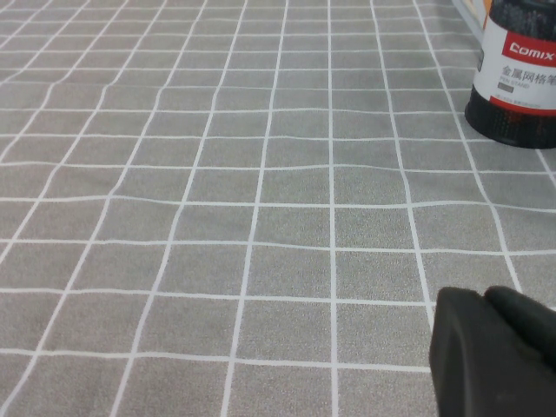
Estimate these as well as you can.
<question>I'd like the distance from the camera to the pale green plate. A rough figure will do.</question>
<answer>I don't see any pale green plate in this image.</answer>
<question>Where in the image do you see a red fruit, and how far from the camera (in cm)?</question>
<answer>I don't see the red fruit anywhere in the frame.</answer>
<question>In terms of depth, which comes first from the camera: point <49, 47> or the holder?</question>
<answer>The holder, it seems.</answer>
